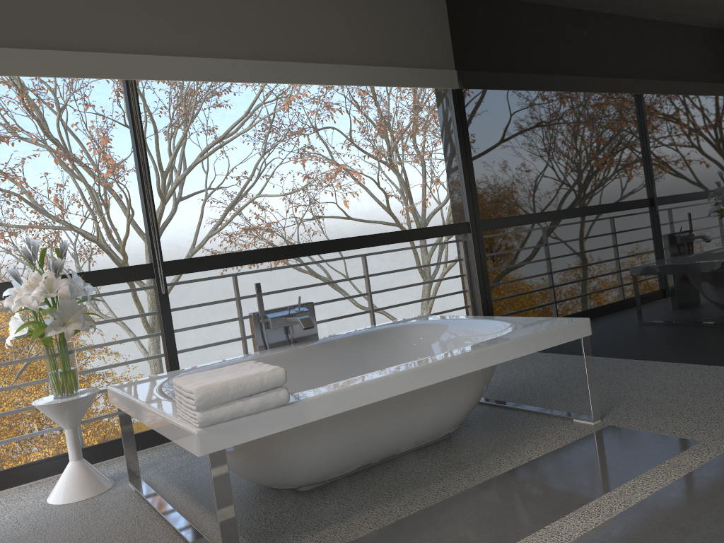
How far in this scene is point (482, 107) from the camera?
499 cm

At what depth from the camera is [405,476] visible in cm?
268

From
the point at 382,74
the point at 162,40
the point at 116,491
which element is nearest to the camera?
the point at 116,491

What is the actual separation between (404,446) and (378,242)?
82.9 inches

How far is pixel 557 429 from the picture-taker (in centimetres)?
300

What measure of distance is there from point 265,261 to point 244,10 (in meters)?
1.67

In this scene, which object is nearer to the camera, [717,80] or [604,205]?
[717,80]

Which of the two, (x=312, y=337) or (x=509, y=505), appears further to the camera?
(x=312, y=337)

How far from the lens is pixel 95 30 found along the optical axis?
365 centimetres

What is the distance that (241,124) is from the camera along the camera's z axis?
16.8 m

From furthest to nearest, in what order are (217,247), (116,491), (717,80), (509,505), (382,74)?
(217,247) → (382,74) → (717,80) → (116,491) → (509,505)

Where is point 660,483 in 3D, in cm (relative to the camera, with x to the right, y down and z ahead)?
(107, 78, 225)

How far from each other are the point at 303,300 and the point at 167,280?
1241 millimetres

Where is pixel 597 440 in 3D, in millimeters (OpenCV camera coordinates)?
(1044, 775, 2777)

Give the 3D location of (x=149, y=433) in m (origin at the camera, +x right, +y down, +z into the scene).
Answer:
(-1.26, 1.00, 3.71)

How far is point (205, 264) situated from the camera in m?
3.96

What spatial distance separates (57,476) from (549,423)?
103 inches

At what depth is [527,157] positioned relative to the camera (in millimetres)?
4675

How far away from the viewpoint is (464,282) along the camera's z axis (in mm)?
9278

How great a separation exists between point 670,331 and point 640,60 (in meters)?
1.69

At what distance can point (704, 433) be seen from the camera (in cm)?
268

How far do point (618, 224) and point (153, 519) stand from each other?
326cm

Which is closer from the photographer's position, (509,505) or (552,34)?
(509,505)
